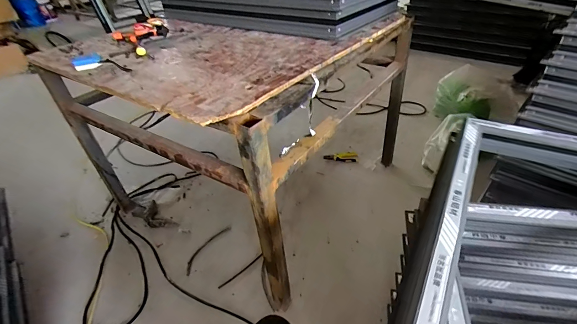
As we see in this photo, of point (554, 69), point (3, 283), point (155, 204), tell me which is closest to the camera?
point (554, 69)

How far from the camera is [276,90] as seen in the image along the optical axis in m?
0.730

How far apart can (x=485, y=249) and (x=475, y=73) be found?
1502 mm

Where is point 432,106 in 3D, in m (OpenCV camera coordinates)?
(0.975, -0.373, 2.064)

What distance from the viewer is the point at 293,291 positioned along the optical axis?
1.105 meters

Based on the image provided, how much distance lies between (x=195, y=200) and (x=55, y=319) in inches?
25.75

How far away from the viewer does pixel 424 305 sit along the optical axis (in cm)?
40.5

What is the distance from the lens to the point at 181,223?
1.424m

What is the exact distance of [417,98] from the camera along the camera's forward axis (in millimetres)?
2131

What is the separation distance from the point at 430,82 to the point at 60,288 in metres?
2.476

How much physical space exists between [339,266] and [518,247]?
0.655 metres

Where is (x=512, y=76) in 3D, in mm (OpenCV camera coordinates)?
(1532, -586, 2068)

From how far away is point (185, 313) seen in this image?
3.451 feet

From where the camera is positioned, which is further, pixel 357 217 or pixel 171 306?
pixel 357 217

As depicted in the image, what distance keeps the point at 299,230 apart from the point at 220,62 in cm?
83.2

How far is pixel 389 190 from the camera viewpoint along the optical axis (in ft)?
4.942

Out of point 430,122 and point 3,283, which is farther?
point 430,122

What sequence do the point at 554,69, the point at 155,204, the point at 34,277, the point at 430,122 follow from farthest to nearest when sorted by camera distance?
the point at 430,122, the point at 155,204, the point at 34,277, the point at 554,69

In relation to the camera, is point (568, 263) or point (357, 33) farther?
point (357, 33)

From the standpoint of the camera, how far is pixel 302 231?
4.682 feet

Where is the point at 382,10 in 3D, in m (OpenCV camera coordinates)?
(0.349, -0.556, 1.158)

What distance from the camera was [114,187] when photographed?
1419 mm

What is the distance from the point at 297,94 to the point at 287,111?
59 millimetres
